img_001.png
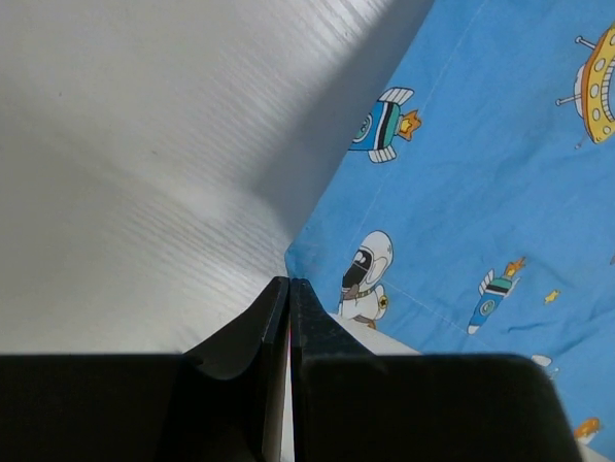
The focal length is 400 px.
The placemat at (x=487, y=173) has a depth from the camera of 19.3 cm.
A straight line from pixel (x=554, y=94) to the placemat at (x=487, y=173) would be 4.4 cm long.
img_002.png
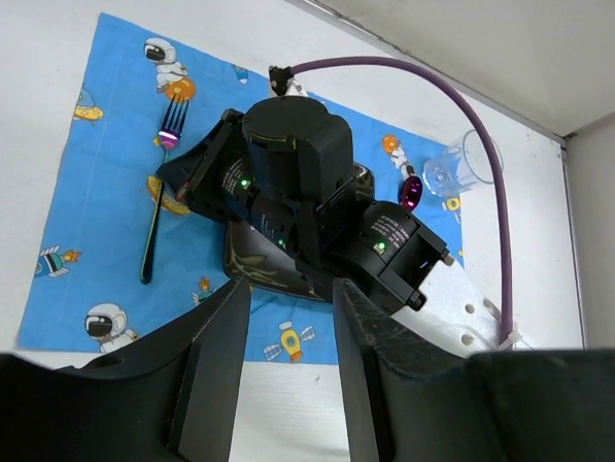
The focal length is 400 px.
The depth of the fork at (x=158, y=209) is 42.5 cm.
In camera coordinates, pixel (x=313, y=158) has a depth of 25.5 cm.
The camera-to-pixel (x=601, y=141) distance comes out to 85.7 cm.
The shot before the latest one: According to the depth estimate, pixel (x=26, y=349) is 17.4 cm from the camera.
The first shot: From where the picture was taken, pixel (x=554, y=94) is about 18.3 cm away.
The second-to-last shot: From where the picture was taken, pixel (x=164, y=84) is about 14.1 cm away.
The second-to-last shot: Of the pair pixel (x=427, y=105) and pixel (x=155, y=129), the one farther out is pixel (x=427, y=105).
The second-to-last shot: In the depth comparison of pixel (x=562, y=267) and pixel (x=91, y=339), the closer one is pixel (x=91, y=339).
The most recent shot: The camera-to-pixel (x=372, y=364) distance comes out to 7.2 cm.
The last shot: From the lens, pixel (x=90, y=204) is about 39.5 cm away.
